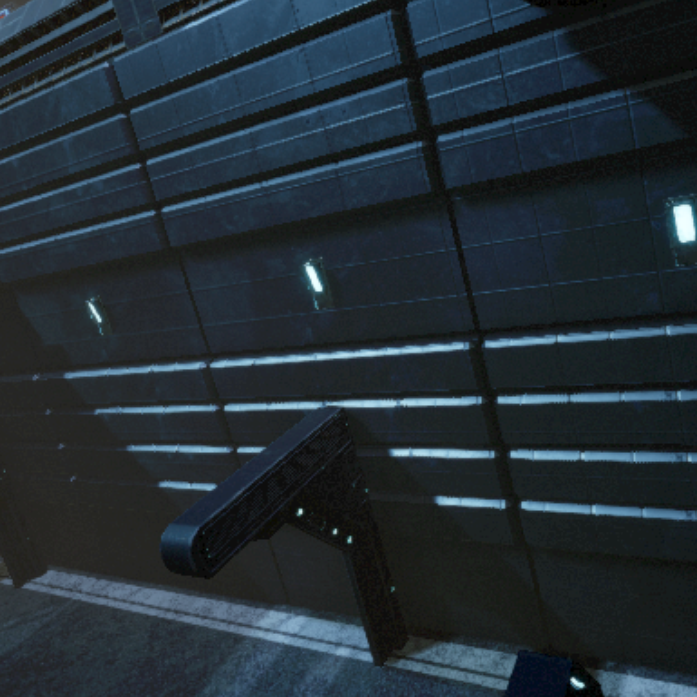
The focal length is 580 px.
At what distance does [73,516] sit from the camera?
17961mm

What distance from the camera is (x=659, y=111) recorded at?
624 centimetres

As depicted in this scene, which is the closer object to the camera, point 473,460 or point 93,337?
point 473,460

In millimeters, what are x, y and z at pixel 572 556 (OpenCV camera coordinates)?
(3748, 3380, 9615)

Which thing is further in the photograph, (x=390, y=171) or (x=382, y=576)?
(x=382, y=576)

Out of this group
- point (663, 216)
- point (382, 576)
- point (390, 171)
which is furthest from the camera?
point (382, 576)

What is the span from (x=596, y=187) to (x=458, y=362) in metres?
3.46

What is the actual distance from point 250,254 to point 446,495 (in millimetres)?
5600

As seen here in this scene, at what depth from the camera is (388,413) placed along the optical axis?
10.3 meters

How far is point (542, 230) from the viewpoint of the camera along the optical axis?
308 inches

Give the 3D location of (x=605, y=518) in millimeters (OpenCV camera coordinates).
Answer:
(3969, 2571, 8777)

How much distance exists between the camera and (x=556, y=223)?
7.66 meters

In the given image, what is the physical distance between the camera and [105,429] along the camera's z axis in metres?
15.2

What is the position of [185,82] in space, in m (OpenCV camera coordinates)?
(-2.79, -4.69, 10.15)

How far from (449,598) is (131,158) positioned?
10.3 m

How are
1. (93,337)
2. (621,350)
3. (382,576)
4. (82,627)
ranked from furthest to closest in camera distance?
(82,627), (93,337), (382,576), (621,350)

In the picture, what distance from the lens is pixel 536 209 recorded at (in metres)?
7.73

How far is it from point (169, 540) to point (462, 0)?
806 cm

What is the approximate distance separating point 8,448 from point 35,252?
654 centimetres

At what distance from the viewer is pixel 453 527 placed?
1049 centimetres

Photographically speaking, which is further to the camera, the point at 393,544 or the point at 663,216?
the point at 393,544

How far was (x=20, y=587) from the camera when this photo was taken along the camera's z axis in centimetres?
1901

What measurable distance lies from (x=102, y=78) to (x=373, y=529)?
32.1ft
